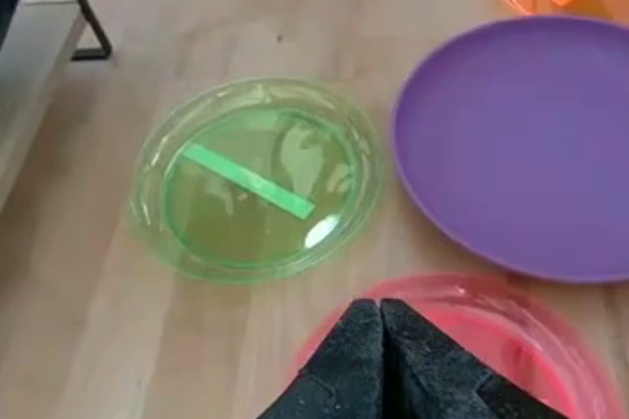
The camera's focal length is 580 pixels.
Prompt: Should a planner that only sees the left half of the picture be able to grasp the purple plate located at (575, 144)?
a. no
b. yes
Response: a

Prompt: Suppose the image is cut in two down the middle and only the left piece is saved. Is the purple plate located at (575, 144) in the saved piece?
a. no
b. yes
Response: a

